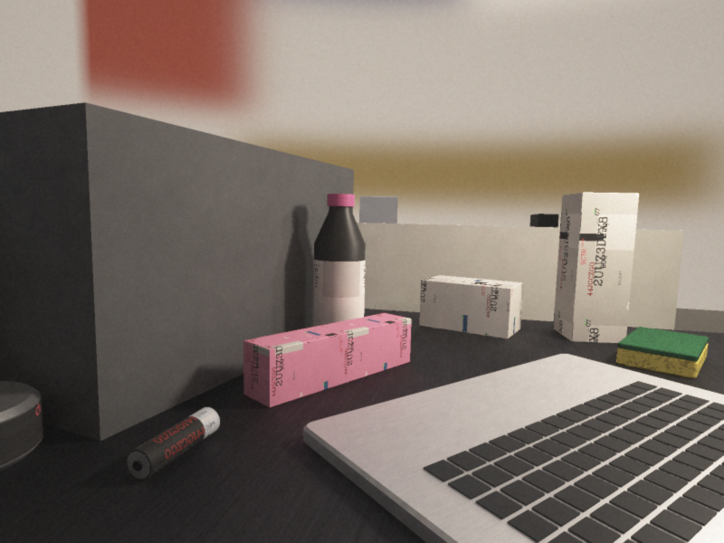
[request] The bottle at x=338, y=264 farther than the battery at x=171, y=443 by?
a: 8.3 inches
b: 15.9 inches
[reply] a
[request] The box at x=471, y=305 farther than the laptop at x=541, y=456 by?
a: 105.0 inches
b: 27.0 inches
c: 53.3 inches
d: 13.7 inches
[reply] d
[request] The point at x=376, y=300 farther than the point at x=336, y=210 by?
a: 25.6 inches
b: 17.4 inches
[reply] a
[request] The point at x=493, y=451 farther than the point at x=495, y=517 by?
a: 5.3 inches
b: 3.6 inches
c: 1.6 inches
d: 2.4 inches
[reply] d
